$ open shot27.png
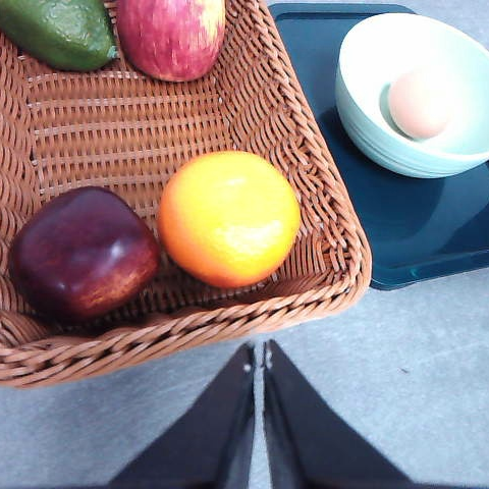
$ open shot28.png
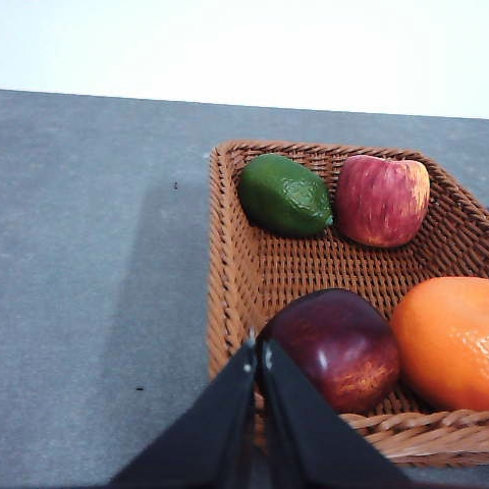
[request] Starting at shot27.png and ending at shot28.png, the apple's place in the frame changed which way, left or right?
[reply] right
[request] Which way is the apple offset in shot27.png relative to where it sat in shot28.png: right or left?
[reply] left
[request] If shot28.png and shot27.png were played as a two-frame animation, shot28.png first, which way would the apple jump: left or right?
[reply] left
